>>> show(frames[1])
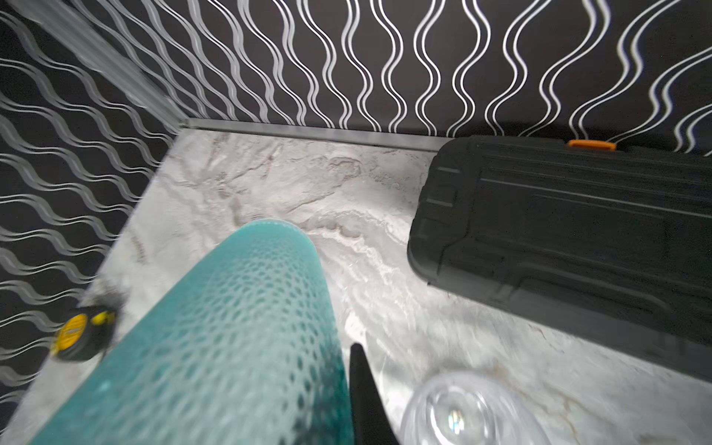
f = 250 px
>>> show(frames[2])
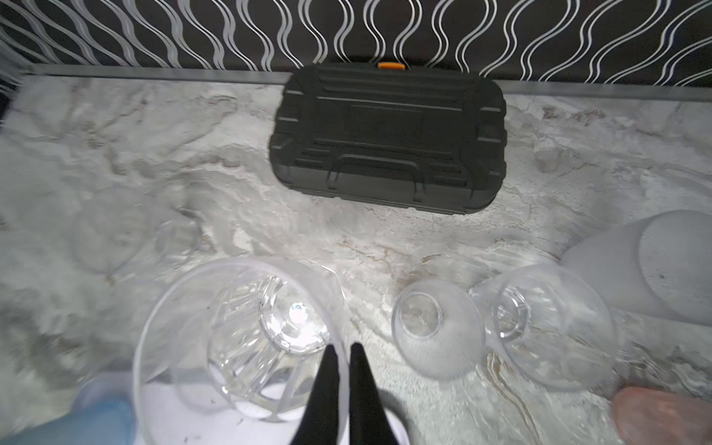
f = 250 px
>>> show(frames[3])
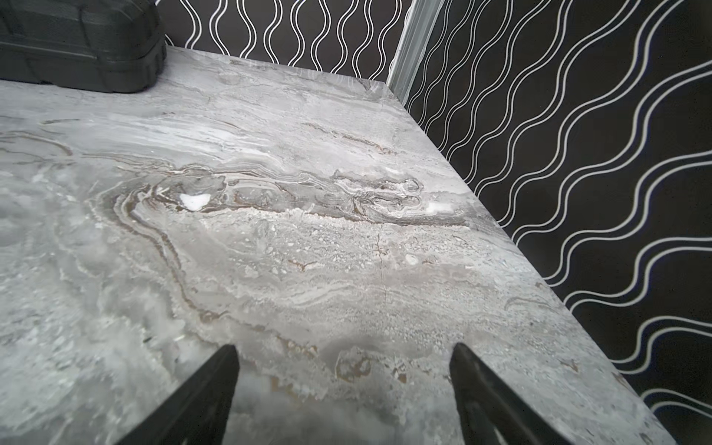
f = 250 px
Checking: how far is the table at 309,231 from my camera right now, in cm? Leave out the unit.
19.9
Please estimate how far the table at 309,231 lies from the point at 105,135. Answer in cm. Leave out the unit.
19.3
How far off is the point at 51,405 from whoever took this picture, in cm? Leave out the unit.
10.4
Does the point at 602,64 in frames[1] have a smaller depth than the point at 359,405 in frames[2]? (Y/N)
N.
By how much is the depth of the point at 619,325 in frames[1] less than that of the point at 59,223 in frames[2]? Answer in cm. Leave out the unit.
18.7
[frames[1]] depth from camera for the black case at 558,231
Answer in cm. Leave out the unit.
19.3
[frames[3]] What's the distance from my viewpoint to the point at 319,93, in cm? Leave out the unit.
38.2
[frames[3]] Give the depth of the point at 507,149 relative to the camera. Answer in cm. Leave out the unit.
31.9
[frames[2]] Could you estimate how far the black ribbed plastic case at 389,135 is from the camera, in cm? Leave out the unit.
26.6
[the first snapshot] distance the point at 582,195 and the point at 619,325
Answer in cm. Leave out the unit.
8.9
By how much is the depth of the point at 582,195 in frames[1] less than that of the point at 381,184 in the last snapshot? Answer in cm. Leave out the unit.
7.1
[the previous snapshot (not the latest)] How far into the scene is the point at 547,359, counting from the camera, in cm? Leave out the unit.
25.7
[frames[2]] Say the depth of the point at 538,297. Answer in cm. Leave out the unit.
27.1
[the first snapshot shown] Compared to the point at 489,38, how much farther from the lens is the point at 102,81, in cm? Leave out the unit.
21.8
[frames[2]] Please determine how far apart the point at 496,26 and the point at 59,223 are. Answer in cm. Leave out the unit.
64.9
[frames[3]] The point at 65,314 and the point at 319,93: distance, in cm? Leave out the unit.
35.4
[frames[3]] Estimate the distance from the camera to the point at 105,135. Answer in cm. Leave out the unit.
21.4
